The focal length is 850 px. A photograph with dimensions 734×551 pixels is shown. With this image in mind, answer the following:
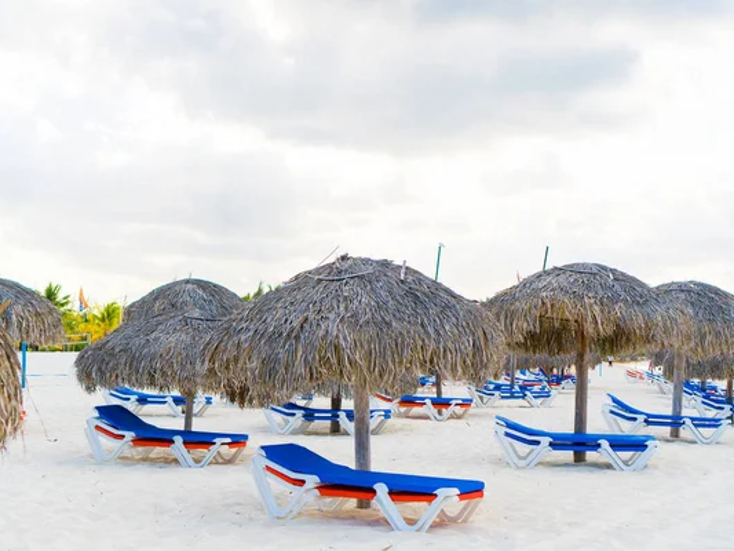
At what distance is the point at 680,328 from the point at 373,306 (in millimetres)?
5045

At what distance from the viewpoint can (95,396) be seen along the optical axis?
20064 mm

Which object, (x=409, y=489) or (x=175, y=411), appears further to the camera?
(x=175, y=411)

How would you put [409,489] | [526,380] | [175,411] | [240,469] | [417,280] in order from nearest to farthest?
[409,489], [417,280], [240,469], [175,411], [526,380]

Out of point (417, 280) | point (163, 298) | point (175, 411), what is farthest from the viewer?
point (175, 411)

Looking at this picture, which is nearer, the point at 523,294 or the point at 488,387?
the point at 523,294

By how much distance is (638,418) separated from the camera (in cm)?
1233

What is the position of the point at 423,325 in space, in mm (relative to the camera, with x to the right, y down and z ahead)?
(440, 392, 6638)

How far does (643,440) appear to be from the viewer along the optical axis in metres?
9.38

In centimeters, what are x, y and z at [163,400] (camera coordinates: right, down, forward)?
(-388, 237, 1627)

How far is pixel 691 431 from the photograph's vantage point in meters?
12.4

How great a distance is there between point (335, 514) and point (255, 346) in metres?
1.49

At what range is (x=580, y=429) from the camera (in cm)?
1026

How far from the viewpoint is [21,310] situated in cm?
1333

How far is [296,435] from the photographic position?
42.4 feet

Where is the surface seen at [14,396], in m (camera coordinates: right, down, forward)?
(-1.86, 0.63, 4.52)

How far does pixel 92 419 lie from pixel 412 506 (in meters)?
4.31

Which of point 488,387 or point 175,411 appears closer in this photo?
point 175,411

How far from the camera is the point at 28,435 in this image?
12.0 metres

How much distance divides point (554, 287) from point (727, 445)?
473cm

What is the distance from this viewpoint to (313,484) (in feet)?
20.2

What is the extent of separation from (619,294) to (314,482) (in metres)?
4.99

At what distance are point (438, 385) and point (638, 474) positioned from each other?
8.44m
